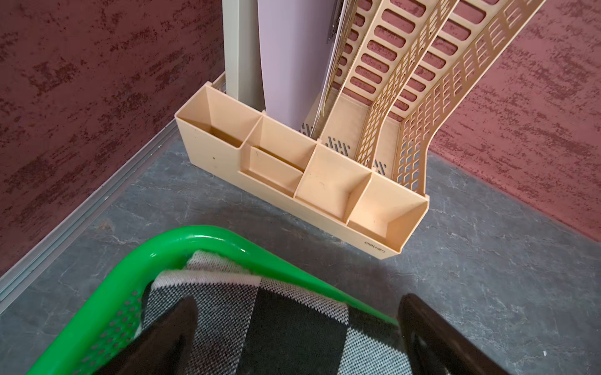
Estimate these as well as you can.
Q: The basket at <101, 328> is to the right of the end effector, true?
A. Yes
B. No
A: B
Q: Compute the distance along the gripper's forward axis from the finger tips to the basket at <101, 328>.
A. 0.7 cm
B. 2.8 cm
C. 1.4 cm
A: B
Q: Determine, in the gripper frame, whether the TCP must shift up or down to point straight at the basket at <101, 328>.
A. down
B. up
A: A
